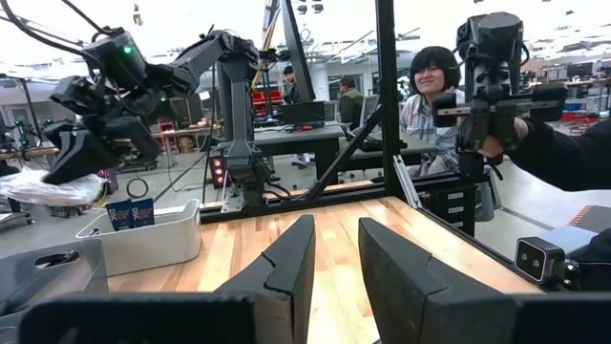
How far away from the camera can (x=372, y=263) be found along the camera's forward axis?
3.45 inches

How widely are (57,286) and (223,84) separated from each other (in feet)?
1.548

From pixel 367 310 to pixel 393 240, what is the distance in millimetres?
258

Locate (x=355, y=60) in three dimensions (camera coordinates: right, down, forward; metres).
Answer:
(0.509, -1.228, 3.317)

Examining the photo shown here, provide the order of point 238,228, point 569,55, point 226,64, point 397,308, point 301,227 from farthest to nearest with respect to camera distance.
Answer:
point 569,55
point 226,64
point 238,228
point 301,227
point 397,308

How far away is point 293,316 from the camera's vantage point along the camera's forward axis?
0.061m

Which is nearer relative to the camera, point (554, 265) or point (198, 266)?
point (554, 265)

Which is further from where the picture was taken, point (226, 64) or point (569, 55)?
point (569, 55)

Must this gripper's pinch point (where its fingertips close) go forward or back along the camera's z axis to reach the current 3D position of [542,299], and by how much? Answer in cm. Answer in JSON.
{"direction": "back", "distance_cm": 7.4}

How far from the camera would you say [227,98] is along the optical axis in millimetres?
677

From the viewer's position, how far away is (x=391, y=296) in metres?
0.075

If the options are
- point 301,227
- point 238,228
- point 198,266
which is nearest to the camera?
point 301,227

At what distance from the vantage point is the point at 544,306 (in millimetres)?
35

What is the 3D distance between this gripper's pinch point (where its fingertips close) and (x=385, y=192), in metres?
0.529

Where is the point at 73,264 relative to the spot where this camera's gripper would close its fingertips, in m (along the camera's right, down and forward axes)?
(-0.305, 0.093, 0.274)

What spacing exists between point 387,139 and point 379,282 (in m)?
0.689

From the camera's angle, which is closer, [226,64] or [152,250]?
[152,250]

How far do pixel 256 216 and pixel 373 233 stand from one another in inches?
19.75

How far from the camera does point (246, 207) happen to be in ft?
1.952

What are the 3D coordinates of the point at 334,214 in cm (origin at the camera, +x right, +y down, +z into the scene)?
(4.4, 6.6, 52.2)

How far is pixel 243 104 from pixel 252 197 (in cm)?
20.7

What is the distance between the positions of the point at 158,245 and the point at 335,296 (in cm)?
27.8

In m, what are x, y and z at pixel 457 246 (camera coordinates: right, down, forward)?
(0.193, 0.092, 0.397)

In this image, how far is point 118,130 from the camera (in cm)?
39.0

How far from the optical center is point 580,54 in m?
3.001

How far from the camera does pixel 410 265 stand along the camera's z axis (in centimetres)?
7.0

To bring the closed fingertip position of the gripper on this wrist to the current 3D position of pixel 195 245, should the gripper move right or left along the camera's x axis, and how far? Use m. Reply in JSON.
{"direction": "left", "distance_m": 0.181}
